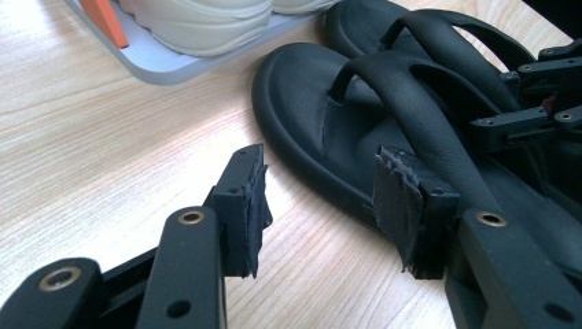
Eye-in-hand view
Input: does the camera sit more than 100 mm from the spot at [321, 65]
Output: Yep.
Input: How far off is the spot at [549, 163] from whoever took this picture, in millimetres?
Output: Somewhere near 209 mm.
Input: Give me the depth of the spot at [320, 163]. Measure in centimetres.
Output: Its depth is about 17.8 cm.
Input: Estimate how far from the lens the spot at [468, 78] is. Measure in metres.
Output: That's 0.195 m.
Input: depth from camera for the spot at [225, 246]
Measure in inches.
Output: 3.1 in, roughly.
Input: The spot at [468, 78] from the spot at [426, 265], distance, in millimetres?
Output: Estimated: 163 mm.
